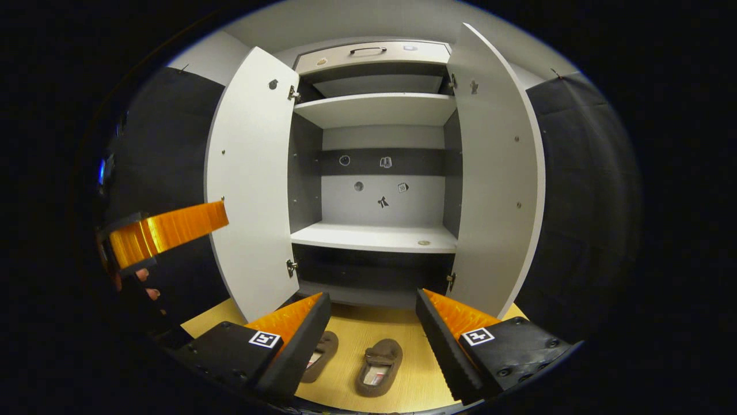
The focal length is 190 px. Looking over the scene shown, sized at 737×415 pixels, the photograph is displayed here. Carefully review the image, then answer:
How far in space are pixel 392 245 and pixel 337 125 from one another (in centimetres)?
56.6

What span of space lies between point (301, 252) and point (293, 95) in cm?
57.3

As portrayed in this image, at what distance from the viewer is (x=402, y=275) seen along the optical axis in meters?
0.624

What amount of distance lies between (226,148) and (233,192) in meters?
0.099

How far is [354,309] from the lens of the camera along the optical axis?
578 mm

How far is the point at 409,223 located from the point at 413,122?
445 mm

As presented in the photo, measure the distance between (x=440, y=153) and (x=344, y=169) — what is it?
0.382 m

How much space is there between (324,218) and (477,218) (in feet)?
1.974

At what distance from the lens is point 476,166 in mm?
312

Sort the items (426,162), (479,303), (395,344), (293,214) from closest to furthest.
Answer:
(479,303) < (395,344) < (293,214) < (426,162)

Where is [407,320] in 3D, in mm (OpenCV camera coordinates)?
(126, 413, 507)

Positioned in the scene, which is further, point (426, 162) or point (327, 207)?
point (327, 207)

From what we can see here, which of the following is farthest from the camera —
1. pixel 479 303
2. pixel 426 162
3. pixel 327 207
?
pixel 327 207

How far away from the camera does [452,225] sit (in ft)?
1.742

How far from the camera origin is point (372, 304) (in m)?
0.458

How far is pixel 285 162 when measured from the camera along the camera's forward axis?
1.488 feet

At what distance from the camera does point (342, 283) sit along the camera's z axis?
568mm

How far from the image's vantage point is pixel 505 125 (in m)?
0.185

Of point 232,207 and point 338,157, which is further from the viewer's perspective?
point 338,157

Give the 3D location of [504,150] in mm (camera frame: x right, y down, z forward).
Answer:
(202, -106, 206)

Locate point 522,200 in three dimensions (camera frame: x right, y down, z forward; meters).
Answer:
(0.193, -0.017, 0.172)

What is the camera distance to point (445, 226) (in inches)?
24.34

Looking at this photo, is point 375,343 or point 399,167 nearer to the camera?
point 375,343
